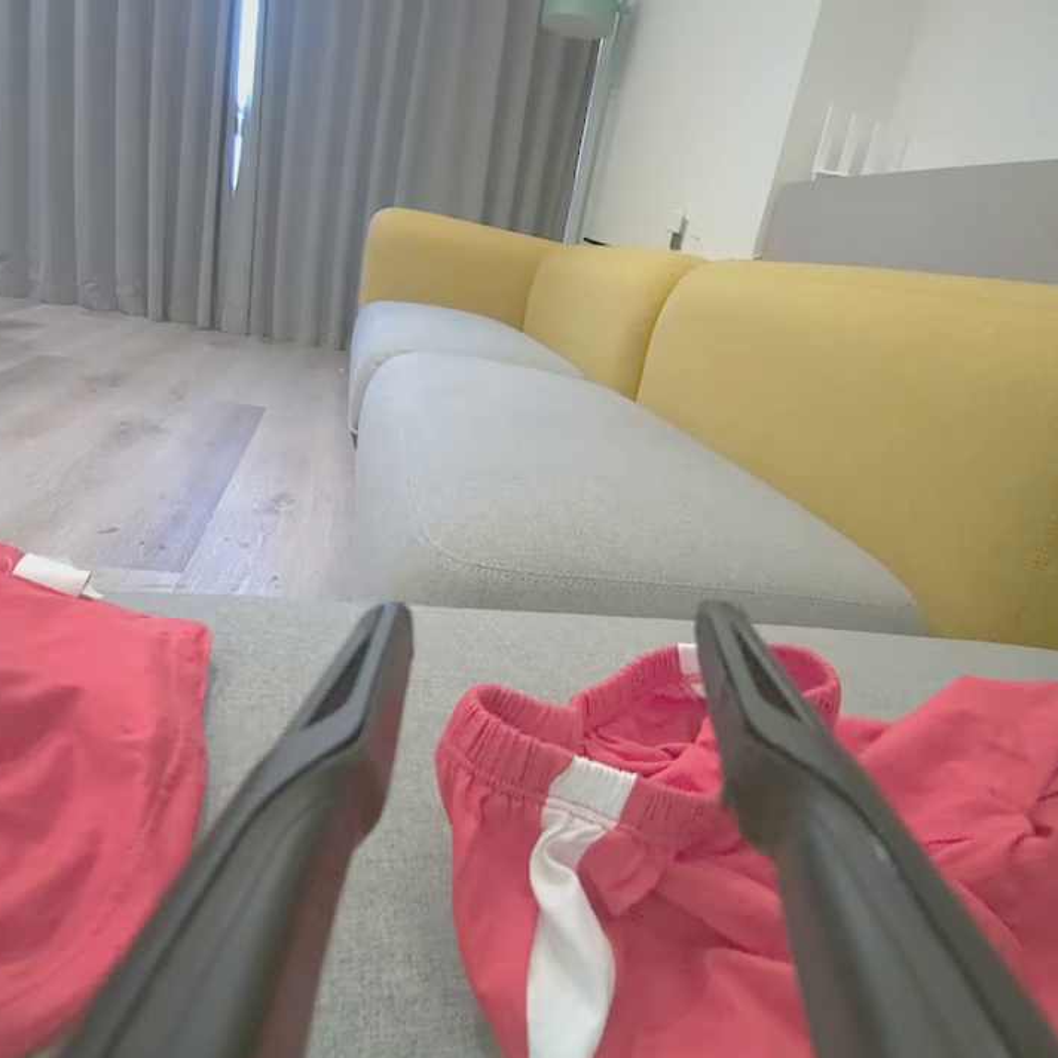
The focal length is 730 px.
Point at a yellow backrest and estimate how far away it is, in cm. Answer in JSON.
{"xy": [1033, 433], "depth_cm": 71.5}
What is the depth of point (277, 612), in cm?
39.1
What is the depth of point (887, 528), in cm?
87.5
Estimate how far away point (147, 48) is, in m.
2.858
